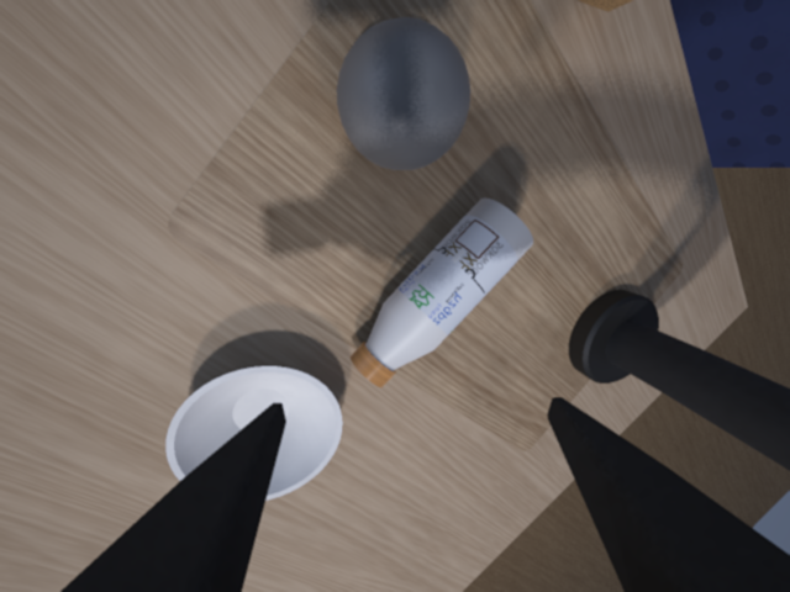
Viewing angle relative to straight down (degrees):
28
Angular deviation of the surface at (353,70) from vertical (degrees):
24
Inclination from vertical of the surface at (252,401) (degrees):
90
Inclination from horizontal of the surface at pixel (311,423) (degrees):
42
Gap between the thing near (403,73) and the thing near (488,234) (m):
0.05
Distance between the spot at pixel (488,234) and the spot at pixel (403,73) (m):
0.10
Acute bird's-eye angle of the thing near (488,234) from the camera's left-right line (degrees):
44
